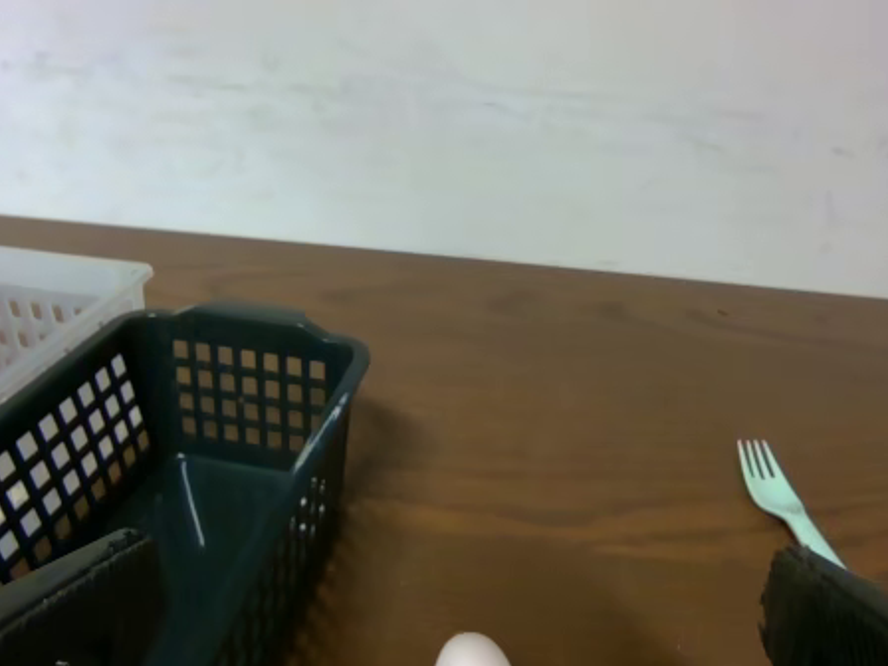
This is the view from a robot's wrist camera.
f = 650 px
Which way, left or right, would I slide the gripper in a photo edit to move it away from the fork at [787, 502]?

Left.

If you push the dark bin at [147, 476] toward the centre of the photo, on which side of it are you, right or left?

Left.

